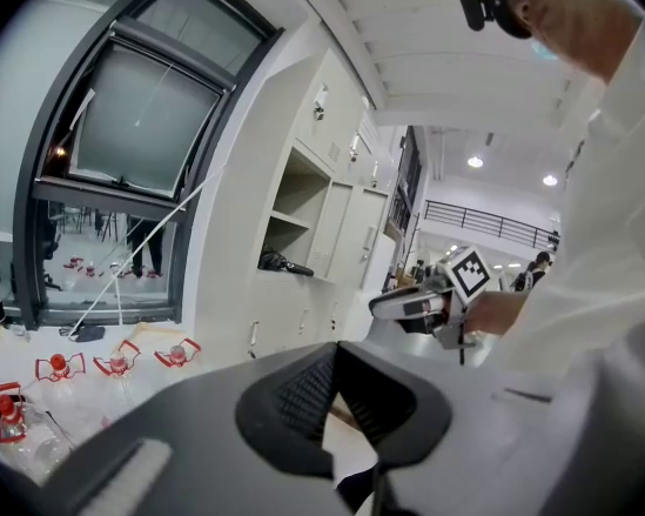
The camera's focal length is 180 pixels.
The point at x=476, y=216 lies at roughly 477.9cm from the camera.
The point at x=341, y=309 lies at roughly 113.1cm from the camera.
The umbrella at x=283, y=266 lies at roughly 64.9cm from the camera.
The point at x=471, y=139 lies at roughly 326.2cm from the camera.
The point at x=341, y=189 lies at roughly 70.4cm from the camera.
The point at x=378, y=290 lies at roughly 159.4cm from the camera.
